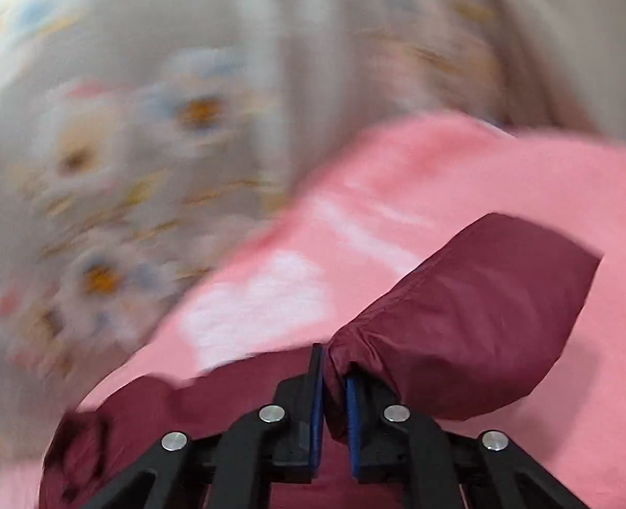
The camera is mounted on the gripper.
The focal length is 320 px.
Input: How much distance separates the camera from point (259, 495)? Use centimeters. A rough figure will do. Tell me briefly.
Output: Approximately 5 centimetres.
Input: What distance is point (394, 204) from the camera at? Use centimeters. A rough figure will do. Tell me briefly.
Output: About 37 centimetres.
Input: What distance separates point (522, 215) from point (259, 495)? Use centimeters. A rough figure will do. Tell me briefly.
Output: Around 27 centimetres, point to point.
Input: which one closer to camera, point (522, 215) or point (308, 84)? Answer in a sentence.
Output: Point (522, 215) is in front.
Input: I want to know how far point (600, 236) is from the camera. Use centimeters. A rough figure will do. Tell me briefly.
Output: 16 centimetres from the camera.
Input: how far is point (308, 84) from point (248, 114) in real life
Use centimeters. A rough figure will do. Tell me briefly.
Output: 10 centimetres
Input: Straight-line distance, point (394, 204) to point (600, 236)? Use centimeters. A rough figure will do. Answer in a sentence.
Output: That's roughly 24 centimetres.
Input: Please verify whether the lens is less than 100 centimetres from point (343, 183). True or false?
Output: true
